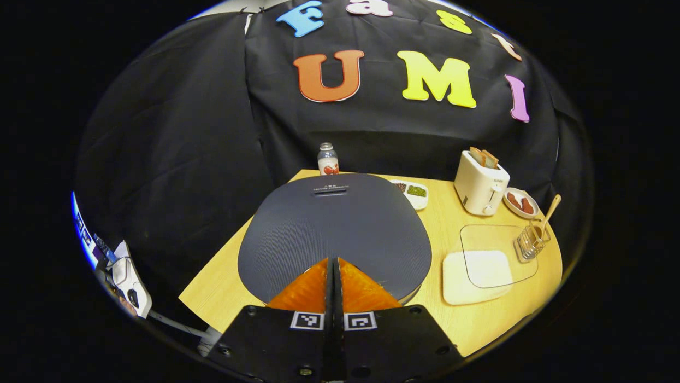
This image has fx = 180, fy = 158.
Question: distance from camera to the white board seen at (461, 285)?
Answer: Somewhere near 8.7 inches.

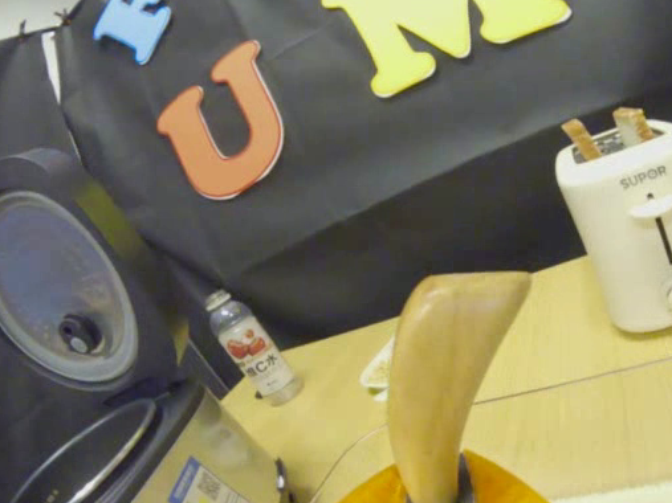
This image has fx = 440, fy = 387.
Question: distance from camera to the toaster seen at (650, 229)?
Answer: Somewhere near 9.7 inches.

